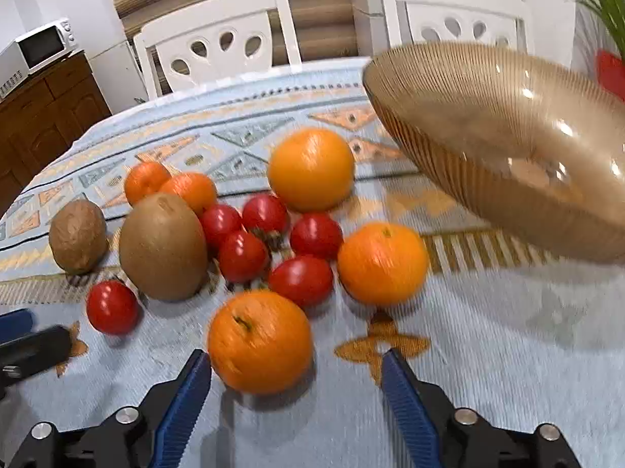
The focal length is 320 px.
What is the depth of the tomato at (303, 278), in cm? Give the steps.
Real size ~ 2.8 cm
Endpoints: (279, 265), (330, 293)
Size in pixels = sqrt((330 - 279)**2 + (293 - 265)**2) = 58 px
Depth = focal length * real size / size in pixels = 320 * 2.8 / 58 = 15.4 cm
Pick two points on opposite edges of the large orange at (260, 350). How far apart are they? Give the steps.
Real size ~ 4.3 cm
Endpoints: (251, 291), (268, 393)
Size in pixels = sqrt((268 - 251)**2 + (393 - 291)**2) = 103 px
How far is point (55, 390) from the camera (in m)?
0.155
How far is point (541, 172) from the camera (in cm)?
19.0
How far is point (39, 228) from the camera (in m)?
0.283
